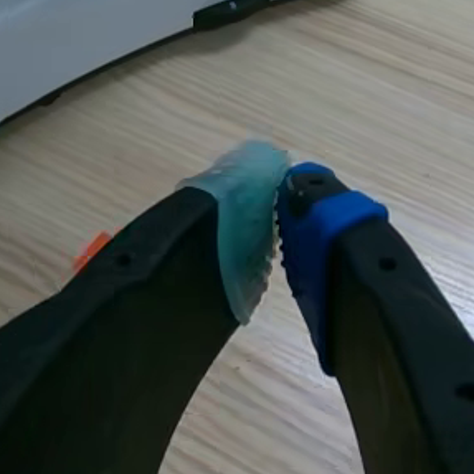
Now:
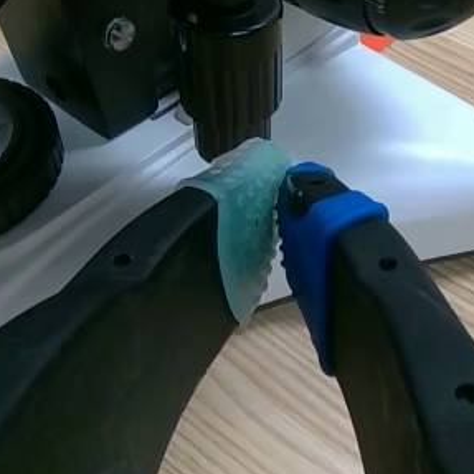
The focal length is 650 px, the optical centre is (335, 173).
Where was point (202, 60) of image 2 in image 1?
out of view
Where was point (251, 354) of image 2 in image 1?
[164, 75]
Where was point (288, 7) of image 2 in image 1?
out of view
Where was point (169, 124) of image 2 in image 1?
out of view
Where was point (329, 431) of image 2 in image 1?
[228, 114]
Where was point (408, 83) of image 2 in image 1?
out of view
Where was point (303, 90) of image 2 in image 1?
out of view
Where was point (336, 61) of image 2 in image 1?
out of view
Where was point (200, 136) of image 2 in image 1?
out of view
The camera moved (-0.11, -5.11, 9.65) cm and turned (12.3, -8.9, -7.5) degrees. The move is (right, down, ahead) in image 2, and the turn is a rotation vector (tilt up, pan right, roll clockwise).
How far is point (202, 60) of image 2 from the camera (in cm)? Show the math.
In image 1: out of view, so can't triangulate
Estimated depth ≈ 15.2 cm
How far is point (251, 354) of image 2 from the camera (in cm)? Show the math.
In image 1: (164, 75)
Lens distortion: small
Without the rotation = (164, 75) rotated by (-12.3, 8.9, 7.5) degrees = (275, 202)
Parallax in y = 202 − 354 = -152 px
Pixels from centre = 202 − 173 = 29 px
Depth = (focal length × move down − pixels from centre × move ahead) ÷ parallax = (650 × (-5.11) − 29 × 9.65) ÷ (-152) = (-3321.5 − 279.85) ÷ (-152) = -3601.35 ÷ (-152) = 23.7 cm
